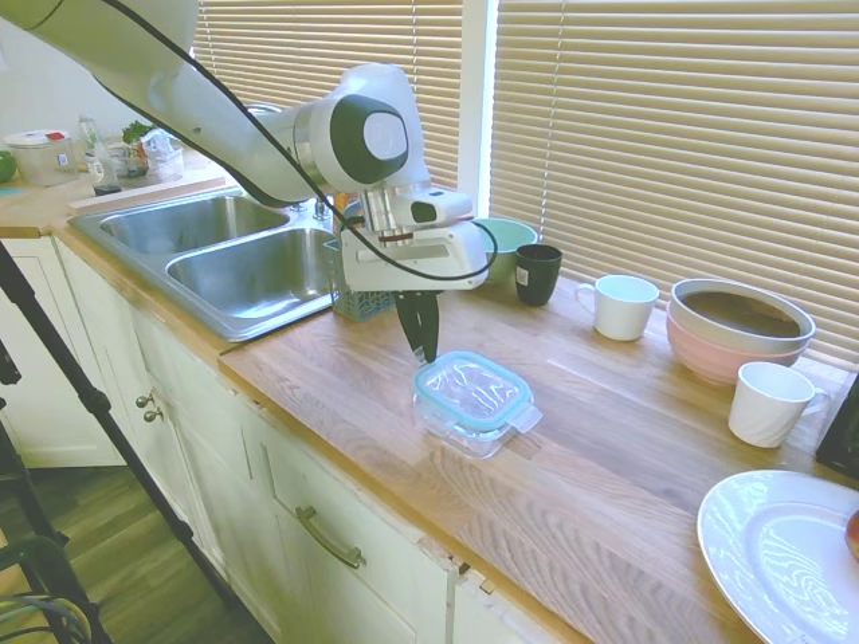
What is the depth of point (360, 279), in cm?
69.2
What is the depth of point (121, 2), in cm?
31.6
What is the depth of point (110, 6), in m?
0.315
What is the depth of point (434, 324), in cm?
67.2
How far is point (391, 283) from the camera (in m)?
0.663
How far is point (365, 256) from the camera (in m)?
0.677
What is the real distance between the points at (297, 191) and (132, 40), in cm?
22.5
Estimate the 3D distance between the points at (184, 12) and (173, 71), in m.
0.045
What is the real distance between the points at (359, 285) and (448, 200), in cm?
18.0
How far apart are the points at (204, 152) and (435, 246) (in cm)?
25.5
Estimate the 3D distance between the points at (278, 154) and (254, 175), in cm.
4.0
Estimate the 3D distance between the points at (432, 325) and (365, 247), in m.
0.130
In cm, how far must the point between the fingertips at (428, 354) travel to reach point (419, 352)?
1.5
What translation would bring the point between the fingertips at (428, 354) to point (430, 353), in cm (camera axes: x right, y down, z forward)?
0.2, -0.3, -1.5
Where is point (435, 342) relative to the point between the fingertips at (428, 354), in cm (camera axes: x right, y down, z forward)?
0.9, -1.6, -0.9
